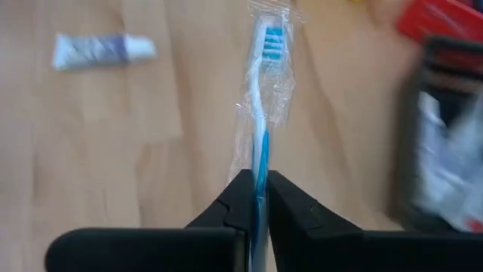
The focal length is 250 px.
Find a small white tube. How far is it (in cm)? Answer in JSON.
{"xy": [84, 51], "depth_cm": 23.2}
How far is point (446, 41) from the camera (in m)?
0.187
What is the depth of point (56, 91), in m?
0.239
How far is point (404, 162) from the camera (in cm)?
20.0
